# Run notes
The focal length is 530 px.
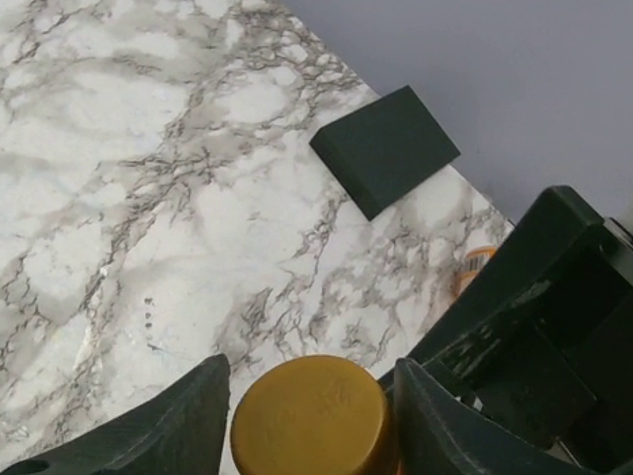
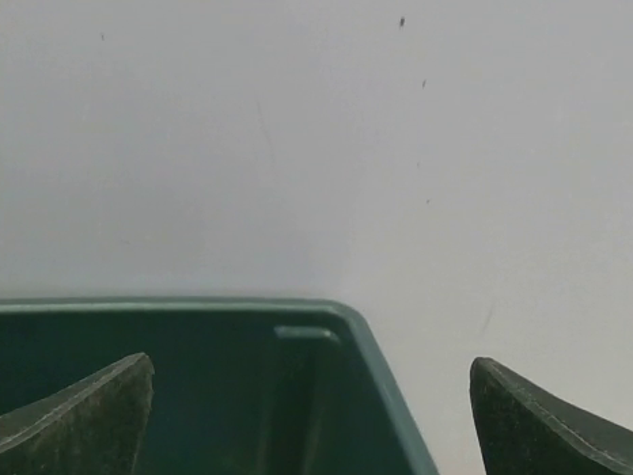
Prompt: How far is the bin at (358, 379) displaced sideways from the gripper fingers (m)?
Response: right: 0.019 metres

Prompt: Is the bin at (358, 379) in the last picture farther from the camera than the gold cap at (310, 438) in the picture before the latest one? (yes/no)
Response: yes

